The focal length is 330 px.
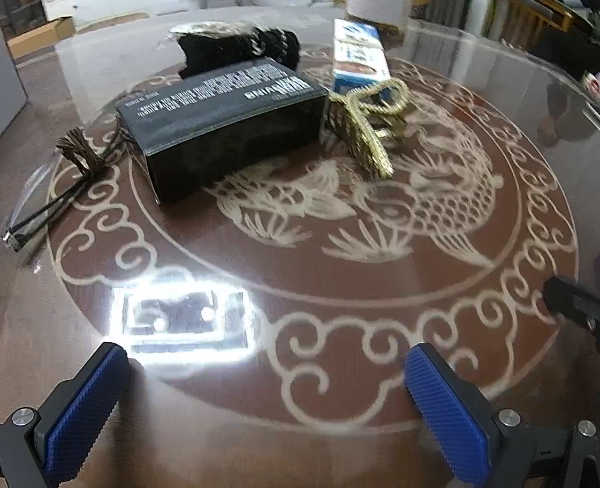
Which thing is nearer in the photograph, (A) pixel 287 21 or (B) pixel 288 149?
(B) pixel 288 149

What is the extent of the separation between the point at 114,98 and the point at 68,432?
0.841 ft

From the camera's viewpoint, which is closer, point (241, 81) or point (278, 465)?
point (278, 465)

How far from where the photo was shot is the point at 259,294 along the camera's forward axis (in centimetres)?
11.8

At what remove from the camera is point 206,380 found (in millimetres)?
97

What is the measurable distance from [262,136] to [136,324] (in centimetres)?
10.3

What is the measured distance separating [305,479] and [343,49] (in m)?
0.27

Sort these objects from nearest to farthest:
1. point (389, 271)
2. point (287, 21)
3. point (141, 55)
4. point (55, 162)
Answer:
point (389, 271)
point (55, 162)
point (141, 55)
point (287, 21)

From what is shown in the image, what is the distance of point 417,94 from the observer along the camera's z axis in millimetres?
230

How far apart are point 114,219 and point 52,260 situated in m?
0.04

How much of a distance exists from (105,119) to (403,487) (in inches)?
10.73

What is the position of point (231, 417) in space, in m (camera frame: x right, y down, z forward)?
(-0.020, 0.054, 0.091)

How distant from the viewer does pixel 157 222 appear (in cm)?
13.4

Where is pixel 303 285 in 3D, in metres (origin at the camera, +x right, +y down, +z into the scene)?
(0.001, 0.016, 0.122)

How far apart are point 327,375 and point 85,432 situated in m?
0.08

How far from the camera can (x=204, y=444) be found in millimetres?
85

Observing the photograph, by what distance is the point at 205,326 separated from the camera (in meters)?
0.11

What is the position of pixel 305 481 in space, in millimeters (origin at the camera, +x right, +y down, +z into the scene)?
(4, 72, 81)

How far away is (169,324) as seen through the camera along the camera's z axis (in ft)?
0.35

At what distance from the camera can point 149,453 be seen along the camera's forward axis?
80 millimetres

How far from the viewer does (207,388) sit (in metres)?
0.10

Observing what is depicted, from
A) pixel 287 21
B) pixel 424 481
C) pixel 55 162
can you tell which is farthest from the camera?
pixel 287 21

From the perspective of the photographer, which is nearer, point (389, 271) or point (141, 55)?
point (389, 271)
